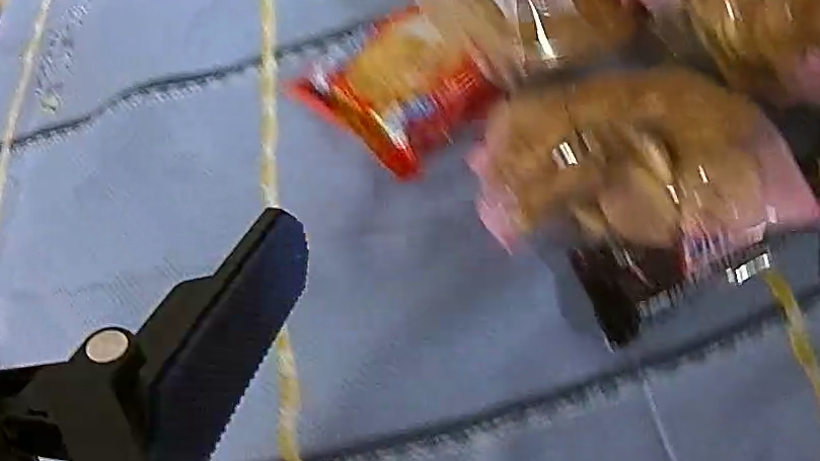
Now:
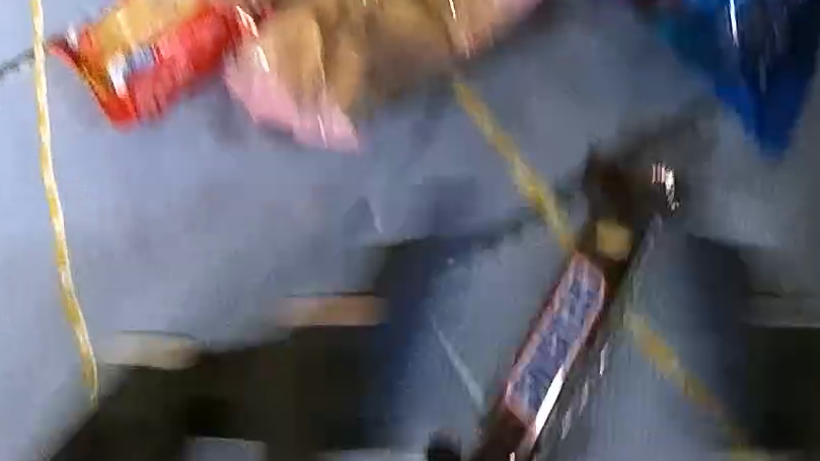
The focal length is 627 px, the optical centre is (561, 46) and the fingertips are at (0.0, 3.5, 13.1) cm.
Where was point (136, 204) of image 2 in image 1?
[372, 246]
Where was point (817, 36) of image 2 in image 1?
out of view
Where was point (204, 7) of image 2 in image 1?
[465, 63]
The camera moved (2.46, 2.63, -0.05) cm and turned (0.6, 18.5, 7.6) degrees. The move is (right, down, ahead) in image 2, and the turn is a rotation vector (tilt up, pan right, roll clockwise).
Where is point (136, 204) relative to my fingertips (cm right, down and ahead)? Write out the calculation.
Match in image 1: (372, 246)
Lens distortion: too large to triangulate
Depth by eye: about 16.2 cm
Right of the camera: about -13.6 cm
Down from the camera: about 5.1 cm
From the fingertips = (right, down, depth) - fingertips = (-13.6, 5.1, 16.2) - (0.0, 3.5, 13.1) = (-13.6, 1.6, 3.1) cm
Would closing now pinch that exact spot? no
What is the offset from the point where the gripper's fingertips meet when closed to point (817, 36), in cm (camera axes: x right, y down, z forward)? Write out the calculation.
Match in image 1: out of view, so can't triangulate
Depth by eye: about 22.8 cm
Right of the camera: about 9.9 cm
Down from the camera: about -0.3 cm
From the fingertips = (right, down, depth) - fingertips = (9.9, -0.3, 22.8) - (0.0, 3.5, 13.1) = (9.9, -3.8, 9.7) cm
Would closing now pinch that exact spot? no
